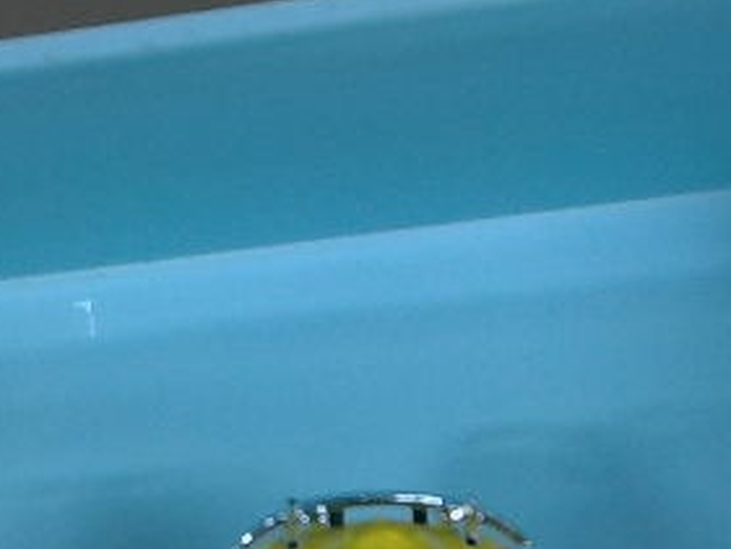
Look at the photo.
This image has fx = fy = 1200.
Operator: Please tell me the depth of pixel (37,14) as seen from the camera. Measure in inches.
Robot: 10.5
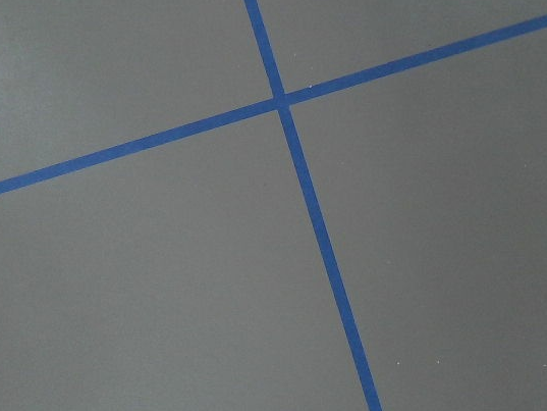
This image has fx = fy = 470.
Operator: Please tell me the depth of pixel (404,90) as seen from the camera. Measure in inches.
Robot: 15.4
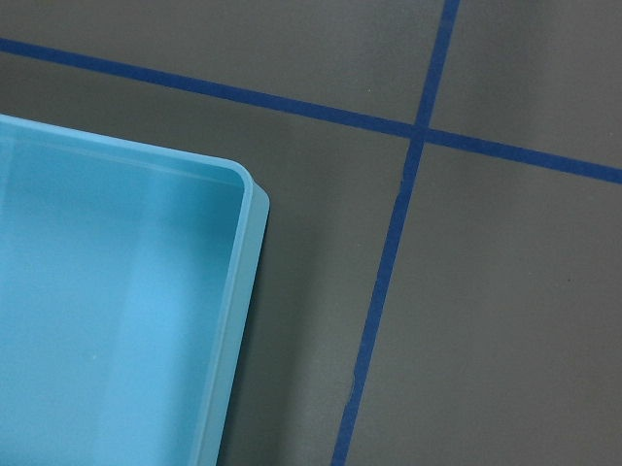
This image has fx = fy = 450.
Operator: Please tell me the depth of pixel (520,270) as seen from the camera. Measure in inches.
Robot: 13.0
